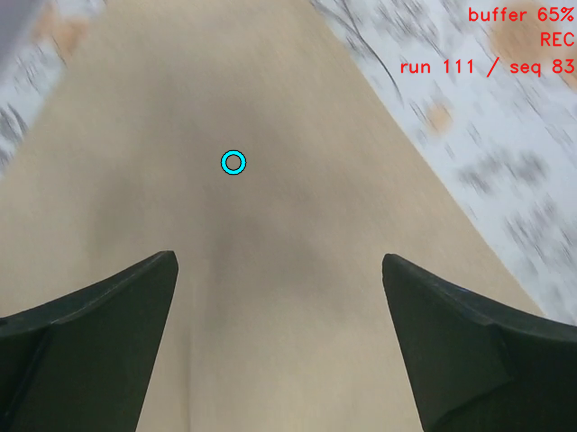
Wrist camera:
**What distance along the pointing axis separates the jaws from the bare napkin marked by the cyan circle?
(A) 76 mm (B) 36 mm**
(A) 76 mm

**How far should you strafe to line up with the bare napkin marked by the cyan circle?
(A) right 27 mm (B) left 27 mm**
(B) left 27 mm

